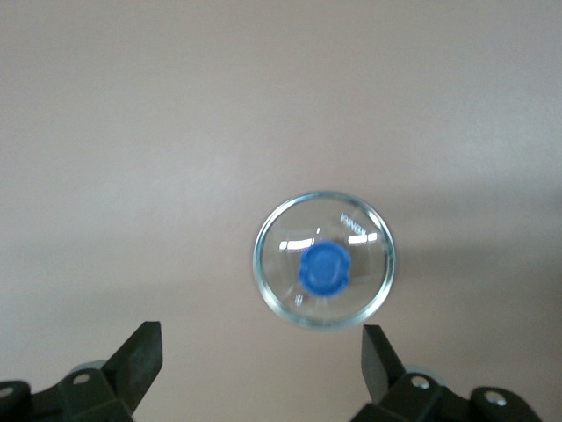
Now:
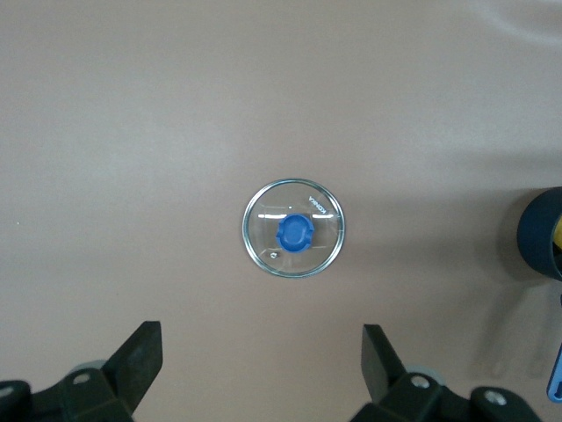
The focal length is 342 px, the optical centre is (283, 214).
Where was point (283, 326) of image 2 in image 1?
[322, 395]
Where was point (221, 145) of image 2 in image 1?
[217, 157]
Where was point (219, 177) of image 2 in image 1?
[218, 199]
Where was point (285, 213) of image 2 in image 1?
[313, 237]
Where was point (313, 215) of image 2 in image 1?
[348, 239]
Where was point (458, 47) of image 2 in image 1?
out of view
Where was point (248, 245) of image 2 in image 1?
[264, 287]
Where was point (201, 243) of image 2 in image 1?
[203, 289]
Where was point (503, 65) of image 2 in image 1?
out of view
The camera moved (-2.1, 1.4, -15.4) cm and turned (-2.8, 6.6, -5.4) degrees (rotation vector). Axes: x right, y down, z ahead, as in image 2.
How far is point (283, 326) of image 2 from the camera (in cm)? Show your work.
In image 1: (322, 395)
Lens distortion: small
Without the rotation = (322, 395) rotated by (2.8, -6.6, 5.4) degrees = (266, 374)
Disparity in y = 374 - 326 = 48 px
Pixels from centre = 374 - 214 = 160 px
Depth = (focal length · move down - pixels from centre · move ahead) / disparity = (342 · 1.4 - 160 · (-15.4)) / 48 = (478.8 - (-2464)) / 48 = 2942.8 / 48 = 61.3 cm
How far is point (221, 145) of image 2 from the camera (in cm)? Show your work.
In image 1: (217, 157)
Lens distortion: small
Without the rotation = (217, 157) rotated by (2.8, -6.6, 5.4) degrees = (181, 130)
Disparity in x = 181 - 221 = -40 px
Pixels from centre = 181 - 283 = -102 px
Depth = (focal length · move right - pixels from centre · move ahead) / disparity = (342 · (-2.1) - (-102) · (-15.4)) / (-40) = (-718.2 - 1570.8) / (-40) = -2289 / (-40) = 57.2 cm
